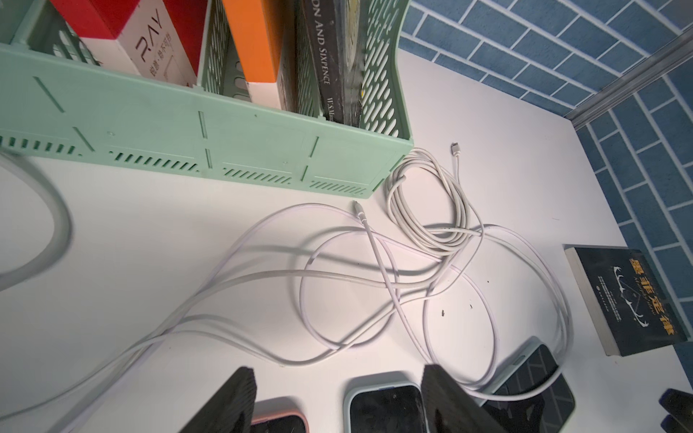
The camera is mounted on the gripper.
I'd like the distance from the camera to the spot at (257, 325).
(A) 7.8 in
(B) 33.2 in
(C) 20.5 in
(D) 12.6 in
A
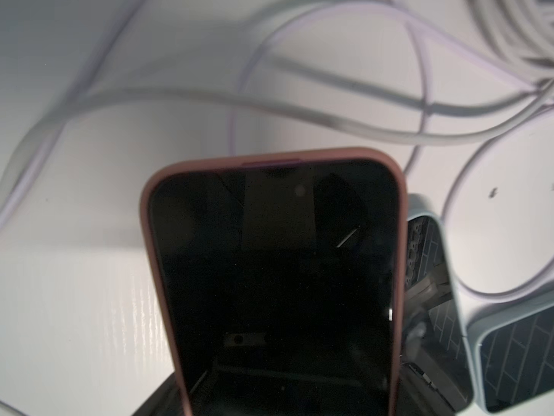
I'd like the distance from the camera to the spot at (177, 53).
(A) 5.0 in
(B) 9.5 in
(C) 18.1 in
A
